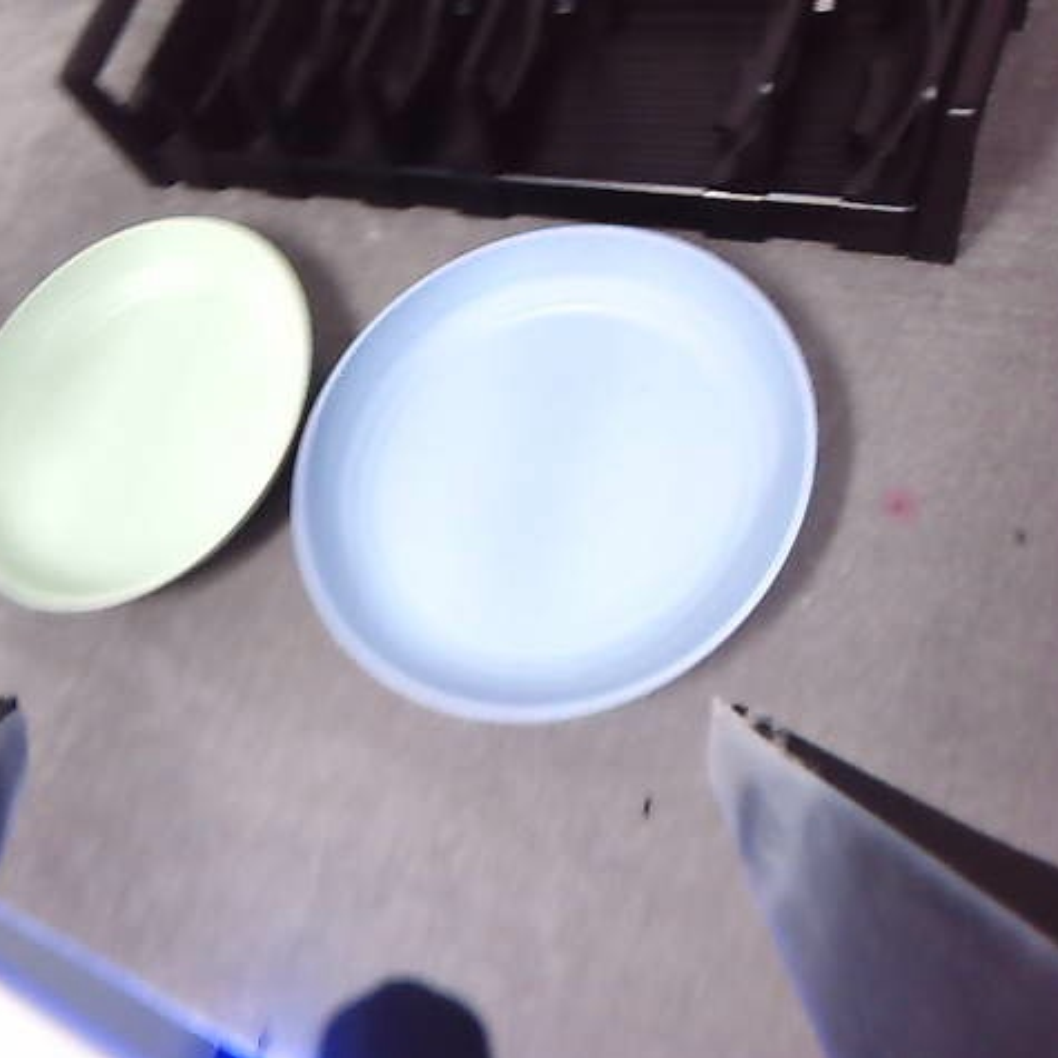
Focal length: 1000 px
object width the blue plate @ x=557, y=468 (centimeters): 20.4
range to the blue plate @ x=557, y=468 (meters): 0.399
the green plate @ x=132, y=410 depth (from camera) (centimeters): 49.8
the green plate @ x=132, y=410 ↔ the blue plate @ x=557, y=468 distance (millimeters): 221
